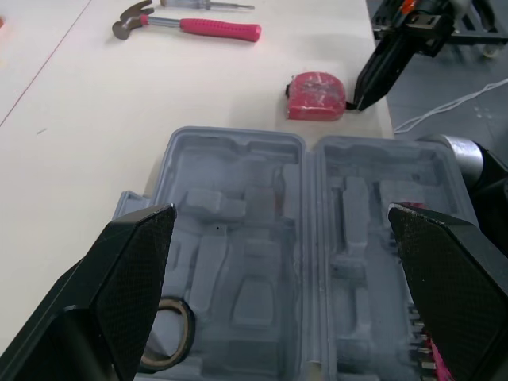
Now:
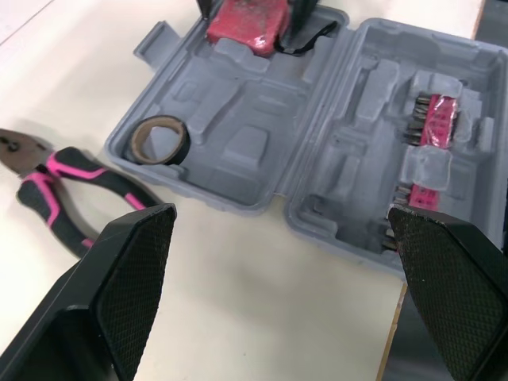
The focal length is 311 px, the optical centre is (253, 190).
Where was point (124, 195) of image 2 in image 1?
out of view
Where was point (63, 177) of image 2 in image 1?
out of view
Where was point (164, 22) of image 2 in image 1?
[130, 192]
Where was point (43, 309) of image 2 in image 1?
on the gripper
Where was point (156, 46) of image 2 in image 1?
hidden
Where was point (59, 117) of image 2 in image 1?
hidden
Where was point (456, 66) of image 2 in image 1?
[406, 164]
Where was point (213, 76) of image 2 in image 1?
[194, 232]
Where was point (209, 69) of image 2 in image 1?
[188, 224]
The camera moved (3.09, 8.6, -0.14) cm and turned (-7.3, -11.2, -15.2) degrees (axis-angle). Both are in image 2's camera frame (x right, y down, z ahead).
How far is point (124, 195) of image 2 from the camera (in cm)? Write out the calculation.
Match in image 1: out of view, so can't triangulate
Depth ≈ 19.9 cm
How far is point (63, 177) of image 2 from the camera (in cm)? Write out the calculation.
Match in image 1: out of view, so can't triangulate
Depth ≈ 21.5 cm
